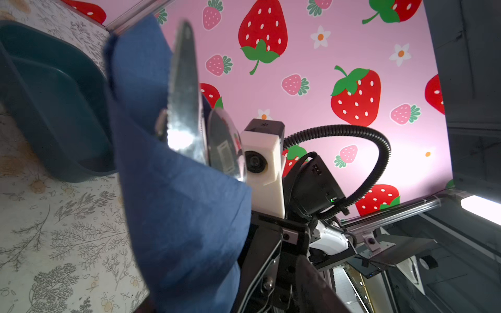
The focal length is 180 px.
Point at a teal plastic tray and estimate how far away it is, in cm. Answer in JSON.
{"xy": [53, 80], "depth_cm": 34.4}
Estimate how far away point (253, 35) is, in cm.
59.6
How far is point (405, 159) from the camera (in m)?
0.646
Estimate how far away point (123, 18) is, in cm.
60.3
